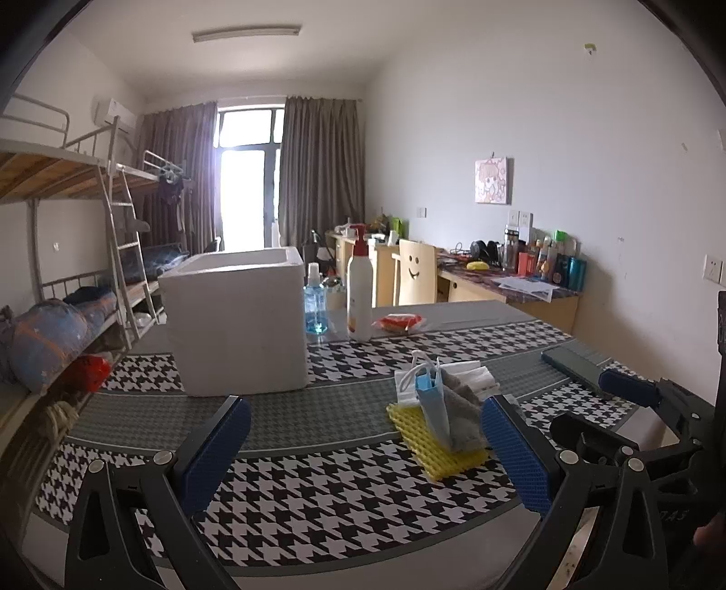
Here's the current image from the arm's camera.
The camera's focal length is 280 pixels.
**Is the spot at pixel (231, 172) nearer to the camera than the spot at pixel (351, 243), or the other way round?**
the spot at pixel (351, 243)

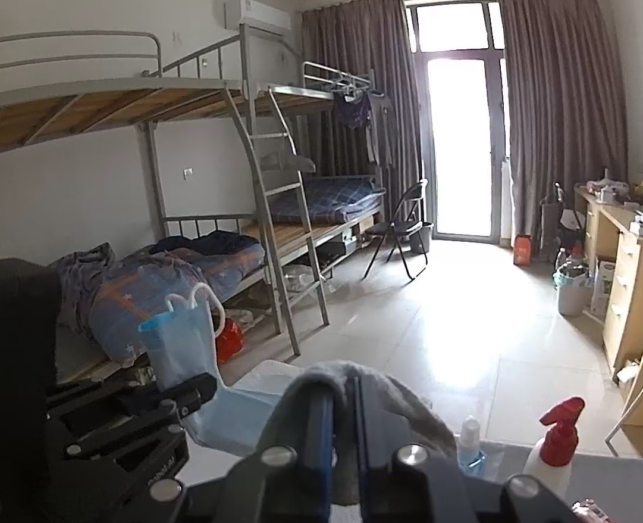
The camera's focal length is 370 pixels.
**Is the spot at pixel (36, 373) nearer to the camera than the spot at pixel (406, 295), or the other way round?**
the spot at pixel (36, 373)

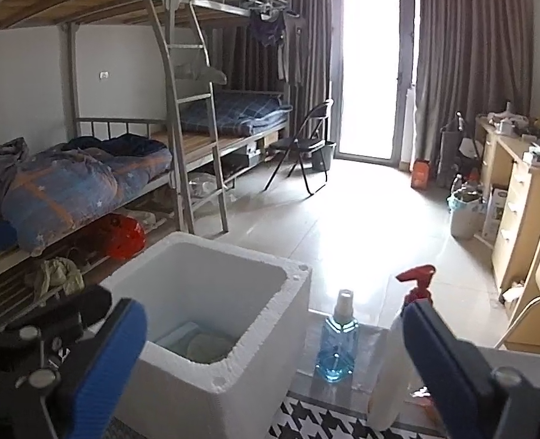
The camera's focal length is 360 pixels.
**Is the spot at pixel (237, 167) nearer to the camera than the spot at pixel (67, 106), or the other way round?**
the spot at pixel (67, 106)

